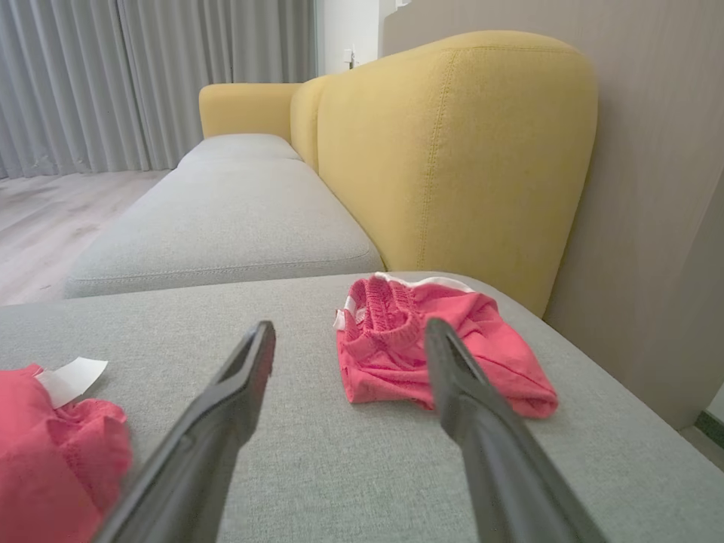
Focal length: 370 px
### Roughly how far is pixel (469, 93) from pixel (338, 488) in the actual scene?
It comes to 53.4 centimetres.

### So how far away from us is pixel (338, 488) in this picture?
20.8 centimetres from the camera.

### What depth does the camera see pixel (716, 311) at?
Roughly 57.1 centimetres.

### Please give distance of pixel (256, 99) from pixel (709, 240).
I get 260.3 centimetres.

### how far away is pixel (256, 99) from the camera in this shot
Looks like 254.6 centimetres.

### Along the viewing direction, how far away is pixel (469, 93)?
54.8 centimetres or so.

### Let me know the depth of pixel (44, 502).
Somewhere near 14.2 centimetres.

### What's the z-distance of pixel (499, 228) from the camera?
62.7 centimetres or so.

